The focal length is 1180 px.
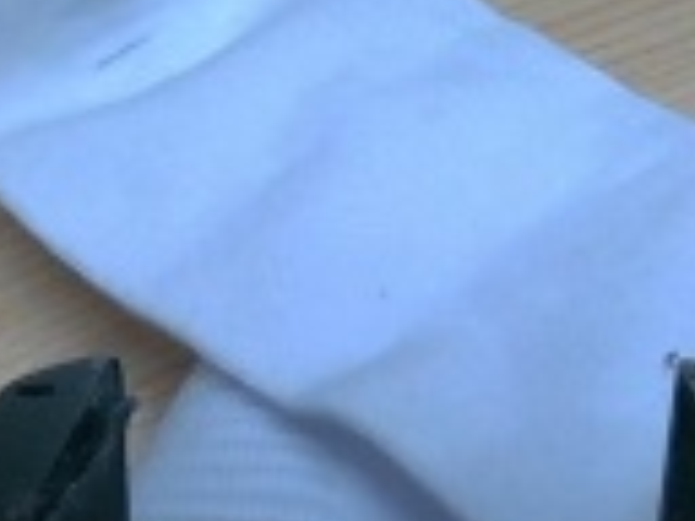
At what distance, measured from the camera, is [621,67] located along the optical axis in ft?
0.648

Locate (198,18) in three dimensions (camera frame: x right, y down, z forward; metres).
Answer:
(-0.020, -0.032, 0.159)

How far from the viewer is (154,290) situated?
130 mm

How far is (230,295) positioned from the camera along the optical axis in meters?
0.125

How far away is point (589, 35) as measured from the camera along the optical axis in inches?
7.93

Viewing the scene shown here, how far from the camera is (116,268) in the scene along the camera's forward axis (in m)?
0.134

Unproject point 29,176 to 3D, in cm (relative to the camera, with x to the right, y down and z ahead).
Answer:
(-3.9, -1.0, 14.5)

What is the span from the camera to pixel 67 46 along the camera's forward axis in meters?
0.154

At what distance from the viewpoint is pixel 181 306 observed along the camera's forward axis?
126 millimetres

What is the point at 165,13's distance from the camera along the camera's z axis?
158 millimetres

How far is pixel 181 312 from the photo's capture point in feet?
0.411

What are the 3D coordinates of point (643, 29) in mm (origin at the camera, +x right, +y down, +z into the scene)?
(48, -38, 203)
